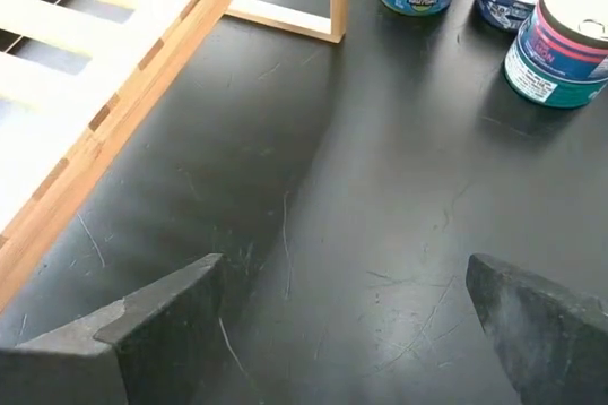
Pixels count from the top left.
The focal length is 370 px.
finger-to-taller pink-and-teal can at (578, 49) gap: 0.275 m.
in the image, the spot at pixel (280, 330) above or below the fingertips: Below.
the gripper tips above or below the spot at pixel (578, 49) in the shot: Below.
